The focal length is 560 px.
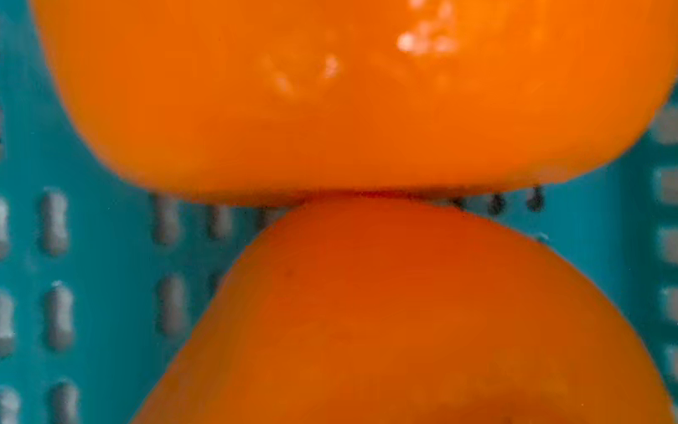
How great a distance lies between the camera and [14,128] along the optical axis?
100 millimetres

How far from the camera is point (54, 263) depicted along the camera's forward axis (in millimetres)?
102

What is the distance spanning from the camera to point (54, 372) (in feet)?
0.338

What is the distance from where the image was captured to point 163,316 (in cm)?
10.6

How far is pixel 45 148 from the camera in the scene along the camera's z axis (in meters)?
0.101

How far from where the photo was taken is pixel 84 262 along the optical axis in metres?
0.103

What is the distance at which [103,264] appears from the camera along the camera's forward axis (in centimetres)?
10.3

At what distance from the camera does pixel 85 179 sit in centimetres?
10.2
